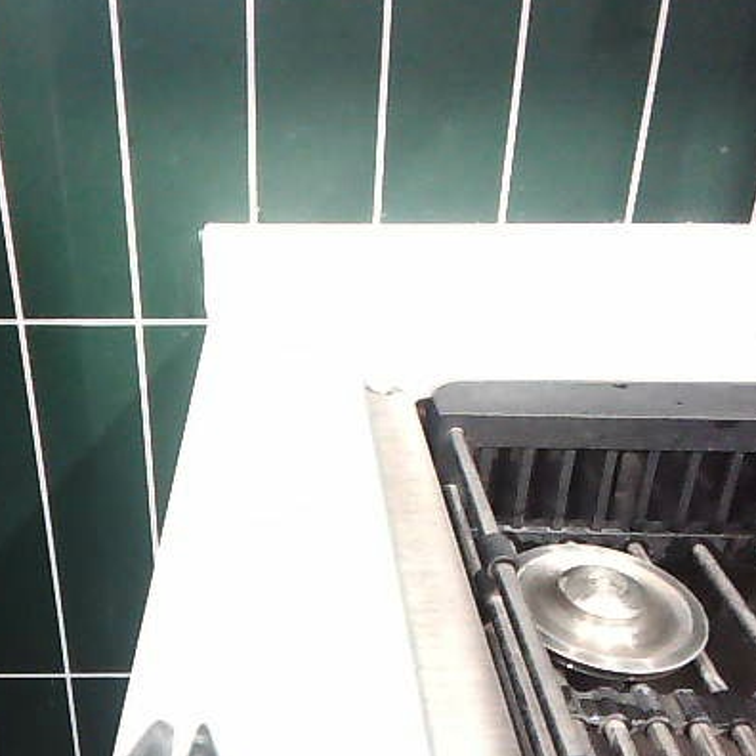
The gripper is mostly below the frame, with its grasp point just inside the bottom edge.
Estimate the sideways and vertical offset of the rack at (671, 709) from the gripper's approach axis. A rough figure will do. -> 16 centimetres right, then 19 centimetres down
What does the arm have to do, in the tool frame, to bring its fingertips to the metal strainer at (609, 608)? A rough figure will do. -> 15 centimetres right, then 18 centimetres down, then 22 centimetres forward
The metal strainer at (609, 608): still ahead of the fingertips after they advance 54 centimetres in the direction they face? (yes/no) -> No
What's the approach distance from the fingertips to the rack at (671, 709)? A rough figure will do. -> Around 18 centimetres
